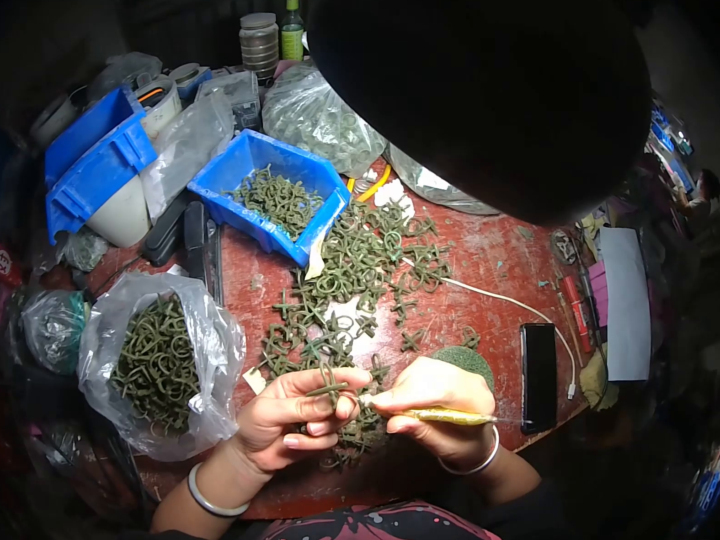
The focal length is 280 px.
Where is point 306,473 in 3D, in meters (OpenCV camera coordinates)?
(-0.060, 0.237, 0.260)

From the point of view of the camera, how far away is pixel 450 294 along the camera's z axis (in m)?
0.374

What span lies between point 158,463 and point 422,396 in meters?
0.343

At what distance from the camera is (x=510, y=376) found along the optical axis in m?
0.339

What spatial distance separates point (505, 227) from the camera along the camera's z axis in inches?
17.23

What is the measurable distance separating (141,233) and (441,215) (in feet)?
1.521

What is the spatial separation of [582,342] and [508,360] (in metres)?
0.188

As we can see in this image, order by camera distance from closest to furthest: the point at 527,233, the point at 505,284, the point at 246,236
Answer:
the point at 246,236, the point at 505,284, the point at 527,233

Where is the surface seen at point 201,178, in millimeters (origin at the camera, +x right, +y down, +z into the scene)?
(-194, -116, 297)

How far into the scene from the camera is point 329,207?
13.74 inches

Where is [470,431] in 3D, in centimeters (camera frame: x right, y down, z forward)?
(8.6, 12.3, 17.8)

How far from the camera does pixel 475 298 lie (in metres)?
0.377

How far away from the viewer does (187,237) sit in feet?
0.953

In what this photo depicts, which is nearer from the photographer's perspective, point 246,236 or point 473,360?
point 473,360

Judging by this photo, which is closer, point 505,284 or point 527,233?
point 505,284

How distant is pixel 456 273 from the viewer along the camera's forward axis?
1.269 feet

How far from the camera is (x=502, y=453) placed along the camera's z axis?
8.54 inches

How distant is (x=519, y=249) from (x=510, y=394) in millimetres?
239

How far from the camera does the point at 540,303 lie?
394mm

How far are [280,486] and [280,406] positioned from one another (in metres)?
0.168

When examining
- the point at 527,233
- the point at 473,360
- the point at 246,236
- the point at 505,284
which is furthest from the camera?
the point at 527,233

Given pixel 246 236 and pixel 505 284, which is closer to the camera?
pixel 246 236

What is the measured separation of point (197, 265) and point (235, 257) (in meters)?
0.064
